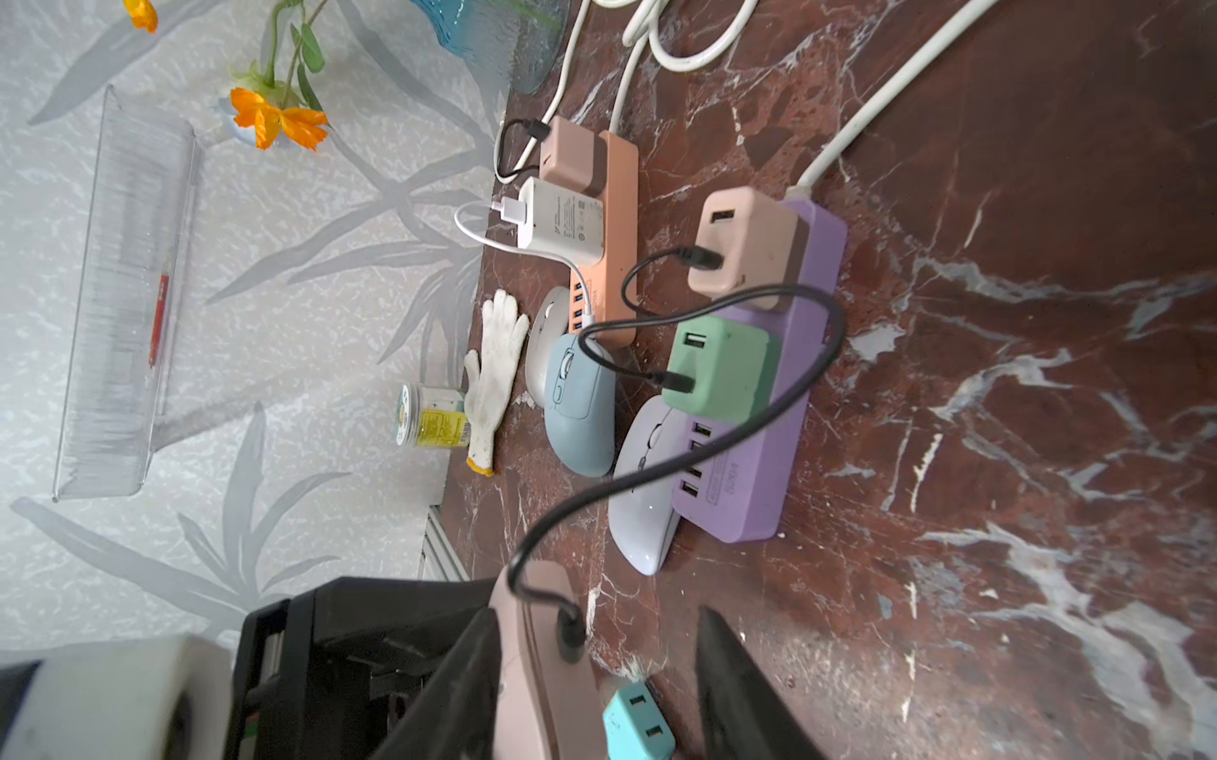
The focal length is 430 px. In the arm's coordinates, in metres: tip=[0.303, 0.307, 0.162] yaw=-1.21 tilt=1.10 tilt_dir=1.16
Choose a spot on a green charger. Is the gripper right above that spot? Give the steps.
Green charger: pixel (717, 376)
Going straight down, the gripper lands at: (891, 559)
Gap right in the image ≈ -0.027 m
Gap up in the image ≈ 0.069 m
Image right, in the arm's axes = (cos(yaw), sin(yaw)) = (cos(-1.21), sin(-1.21)) = (0.353, -0.936)
Image up, in the arm's axes = (-sin(yaw), cos(yaw)) = (0.936, 0.353)
Move = gap right × image right + gap up × image up = -0.027 × (0.353, -0.936) + 0.069 × (0.936, 0.353) = (0.055, 0.050) m
Goal = tip + move = (0.303, 0.307) + (0.055, 0.050) = (0.358, 0.357) m
Length of the move = √(0.055² + 0.050²) = 0.074 m
Lined up (within 0.02 m)? 0.074 ≥ 0.02, so no
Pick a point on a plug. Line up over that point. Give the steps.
Plug: pixel (573, 636)
Going straight down, the gripper lands at: (891, 559)
Gap right in the image ≈ -0.022 m
Gap up in the image ≈ -0.009 m
Image right, in the arm's axes = (cos(yaw), sin(yaw)) = (cos(-1.21), sin(-1.21)) = (0.353, -0.936)
Image up, in the arm's axes = (-sin(yaw), cos(yaw)) = (0.936, 0.353)
Move = gap right × image right + gap up × image up = -0.022 × (0.353, -0.936) + (-0.009) × (0.936, 0.353) = (-0.016, 0.017) m
Goal = tip + move = (0.303, 0.307) + (-0.016, 0.017) = (0.287, 0.324) m
Length of the move = √((-0.016)² + 0.017²) = 0.023 m
Lined up before the move (within 0.02 m)? 0.023 ≥ 0.02, so no
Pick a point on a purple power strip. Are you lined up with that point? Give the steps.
Purple power strip: pixel (756, 472)
Going straight down, the gripper lands at: (891, 559)
Gap right in the image ≈ -0.042 m
Gap up in the image ≈ 0.034 m
Image right, in the arm's axes = (cos(yaw), sin(yaw)) = (cos(-1.21), sin(-1.21)) = (0.353, -0.936)
Image up, in the arm's axes = (-sin(yaw), cos(yaw)) = (0.936, 0.353)
Move = gap right × image right + gap up × image up = -0.042 × (0.353, -0.936) + 0.034 × (0.936, 0.353) = (0.017, 0.051) m
Goal = tip + move = (0.303, 0.307) + (0.017, 0.051) = (0.320, 0.358) m
Length of the move = √(0.017² + 0.051²) = 0.054 m
Lined up (within 0.02 m)? 0.054 ≥ 0.02, so no
